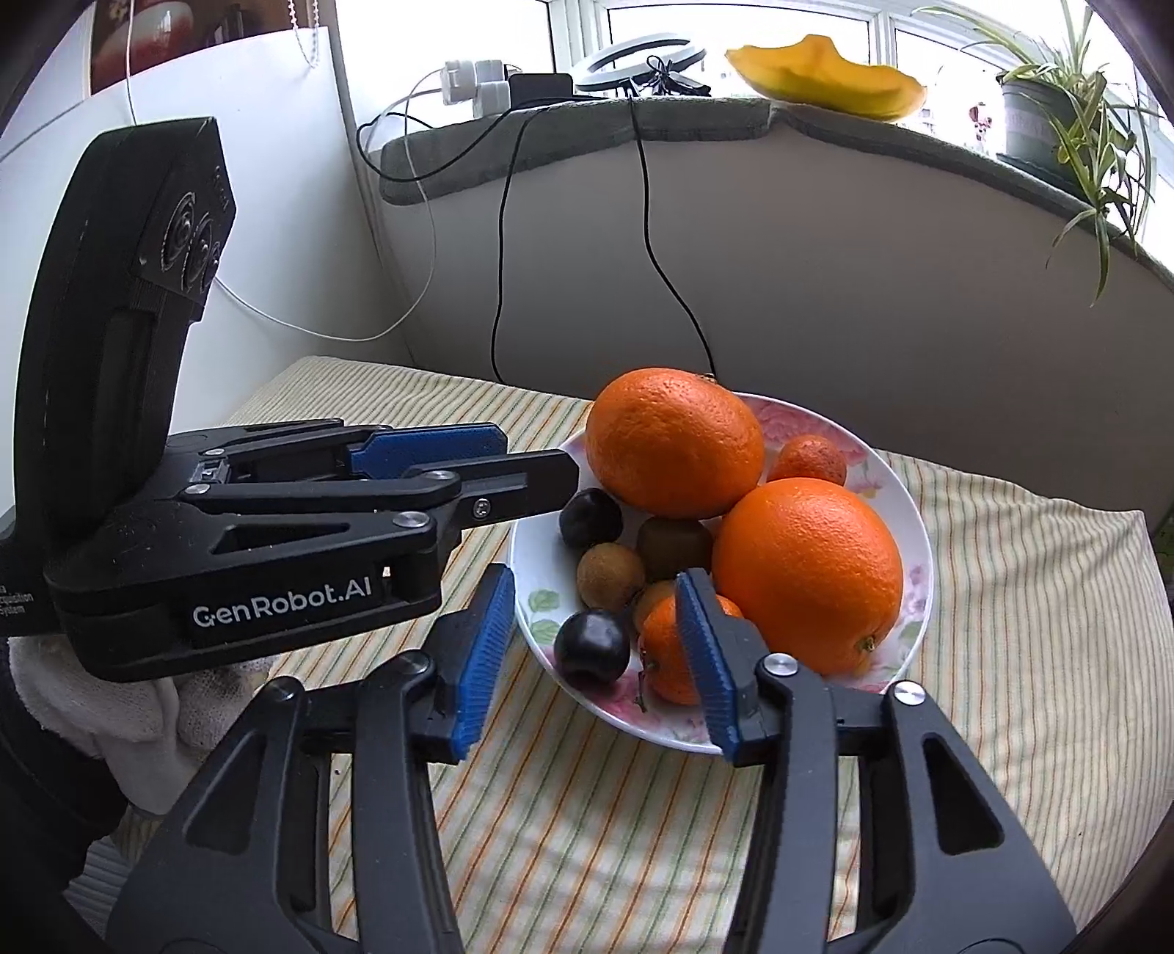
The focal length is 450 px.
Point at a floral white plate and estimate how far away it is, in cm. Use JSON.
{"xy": [540, 558], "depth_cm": 17.7}
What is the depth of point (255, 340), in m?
0.363
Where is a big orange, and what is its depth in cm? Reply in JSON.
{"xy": [674, 445], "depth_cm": 15.3}
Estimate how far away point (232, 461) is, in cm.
10.1
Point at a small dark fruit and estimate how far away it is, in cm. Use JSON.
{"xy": [593, 518], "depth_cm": 17.9}
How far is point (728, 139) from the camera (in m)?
0.274
